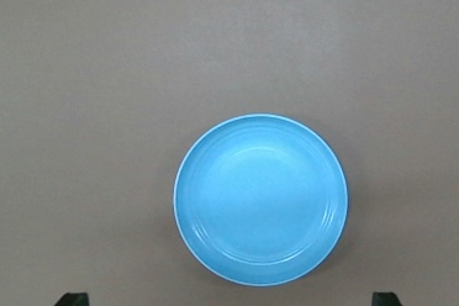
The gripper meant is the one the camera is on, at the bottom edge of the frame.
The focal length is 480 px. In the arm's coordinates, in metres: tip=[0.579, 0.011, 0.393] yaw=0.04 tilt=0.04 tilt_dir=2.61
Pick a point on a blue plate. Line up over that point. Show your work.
Blue plate: at (259, 196)
Spot straight below the gripper: (266, 154)
Error right in the picture: about -0.009 m
Error up in the picture: about -0.050 m
Picture right, in the arm's axes = (cos(yaw), sin(yaw)) = (cos(0.04), sin(0.04)) = (0.999, 0.040)
Picture up, in the arm's axes = (-sin(yaw), cos(yaw)) = (-0.040, 0.999)
Move = error right * picture right + error up * picture up = -0.009 * (0.999, 0.040) + (-0.050) * (-0.040, 0.999) = (-0.007, -0.050) m
Target = tip + move = (0.579, 0.011) + (-0.007, -0.050) = (0.572, -0.039) m
Length of the move = sqrt((-0.007)^2 + (-0.050)^2) = 0.050 m
Lined up before the move (within 0.02 m)? 0.050 >= 0.02, so no
